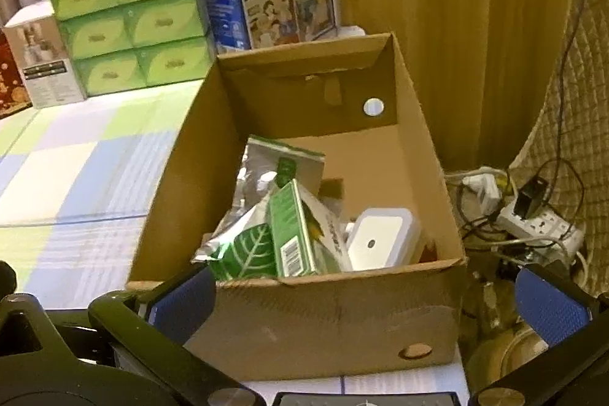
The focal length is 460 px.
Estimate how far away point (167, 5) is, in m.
0.65
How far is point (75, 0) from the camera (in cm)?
61.2
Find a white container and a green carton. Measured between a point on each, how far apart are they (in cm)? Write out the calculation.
White container: at (383, 236), depth ≈ 34.3 cm
Green carton: at (294, 230), depth ≈ 32.6 cm
Gap in the image plane ≈ 6.5 cm
Depth gap = 34.3 - 32.6 = 1.7 cm
Total distance = √(gap in the image plane² + depth gap²) = √(6.5² + 1.7²) = 6.7 cm
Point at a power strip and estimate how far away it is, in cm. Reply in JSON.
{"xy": [539, 224], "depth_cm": 76.5}
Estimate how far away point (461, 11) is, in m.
0.86
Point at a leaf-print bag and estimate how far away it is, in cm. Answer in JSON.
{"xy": [245, 249], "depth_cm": 34.9}
